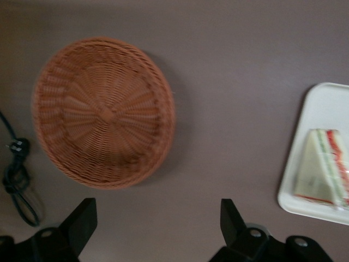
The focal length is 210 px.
the sandwich at (x=321, y=166)–the surface at (x=305, y=102) distance (centimetres): 12
the tray at (x=327, y=104) compared to the surface at (x=32, y=104), nearer: tray at (x=327, y=104)
lens-to-basket at (x=104, y=112) distance (centimetres): 44
depth at the sandwich at (x=321, y=166) (centimetres): 36
estimated 3D distance, the surface at (x=32, y=104) to the tray at (x=327, y=104) (centimetres): 62
the surface at (x=185, y=95) camera depth (centimetres): 43
Euclidean the surface at (x=308, y=151)–the basket at (x=104, y=112) (centimetres): 42
